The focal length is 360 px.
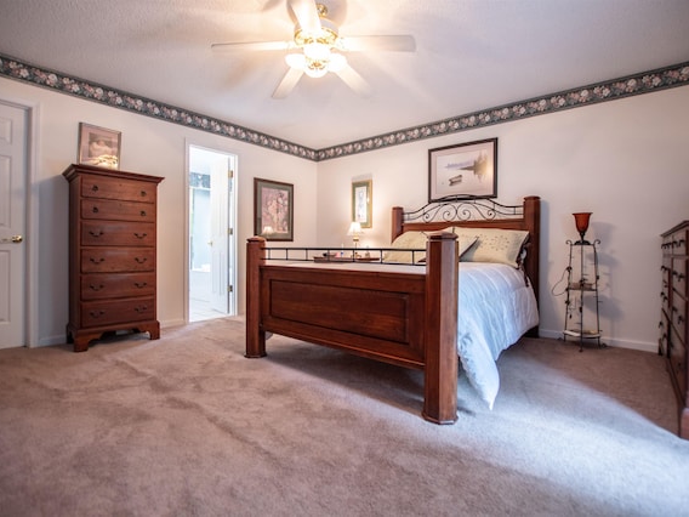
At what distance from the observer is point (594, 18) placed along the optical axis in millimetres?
2325

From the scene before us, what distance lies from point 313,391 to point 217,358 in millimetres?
1002

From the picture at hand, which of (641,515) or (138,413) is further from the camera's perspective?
(138,413)

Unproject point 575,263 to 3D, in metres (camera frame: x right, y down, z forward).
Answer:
(2.21, 0.05, 3.43)

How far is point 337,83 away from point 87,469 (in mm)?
3213

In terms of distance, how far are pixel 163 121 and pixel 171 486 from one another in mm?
3674

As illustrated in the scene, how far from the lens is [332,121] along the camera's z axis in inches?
169

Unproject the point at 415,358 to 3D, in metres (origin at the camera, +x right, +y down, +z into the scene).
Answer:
(0.37, 0.53, 1.88)

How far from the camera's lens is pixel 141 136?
12.0ft

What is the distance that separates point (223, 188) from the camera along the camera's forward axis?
4648 mm

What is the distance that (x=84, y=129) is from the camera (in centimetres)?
327

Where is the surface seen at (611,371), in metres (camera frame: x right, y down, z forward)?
(1.90, 0.80, 2.55)

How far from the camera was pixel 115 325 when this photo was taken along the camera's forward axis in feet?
10.1

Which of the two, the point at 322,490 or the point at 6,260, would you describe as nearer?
the point at 322,490

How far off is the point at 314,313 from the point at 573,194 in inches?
109

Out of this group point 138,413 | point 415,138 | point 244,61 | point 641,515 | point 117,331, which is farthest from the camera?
point 415,138

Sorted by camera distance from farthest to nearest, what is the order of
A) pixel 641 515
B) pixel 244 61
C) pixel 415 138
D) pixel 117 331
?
pixel 415 138
pixel 117 331
pixel 244 61
pixel 641 515

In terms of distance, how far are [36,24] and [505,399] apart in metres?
3.90

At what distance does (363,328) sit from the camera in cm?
212

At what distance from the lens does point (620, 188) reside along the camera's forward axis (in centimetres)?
320

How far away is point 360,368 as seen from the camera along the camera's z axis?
2.54 meters

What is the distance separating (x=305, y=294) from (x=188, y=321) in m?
2.24

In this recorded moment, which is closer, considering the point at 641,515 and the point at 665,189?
the point at 641,515
